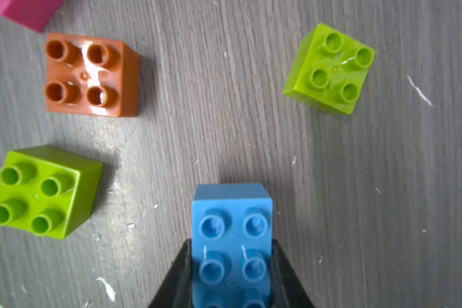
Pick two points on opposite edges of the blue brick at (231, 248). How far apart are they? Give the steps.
Actual span ≈ 2.9 cm
Edges: (191, 248), (271, 248)
Span in pixels = 271 − 191 = 80 px
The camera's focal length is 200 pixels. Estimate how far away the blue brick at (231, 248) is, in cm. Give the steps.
Depth = focal length × actual span / span in pixels = 200 × 2.9 / 80 = 7.2 cm
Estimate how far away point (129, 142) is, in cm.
10.9
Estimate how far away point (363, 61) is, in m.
0.094
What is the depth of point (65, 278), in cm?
11.2
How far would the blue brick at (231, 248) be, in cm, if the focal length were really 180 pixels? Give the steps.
Depth = focal length × actual span / span in pixels = 180 × 2.9 / 80 = 6.5 cm
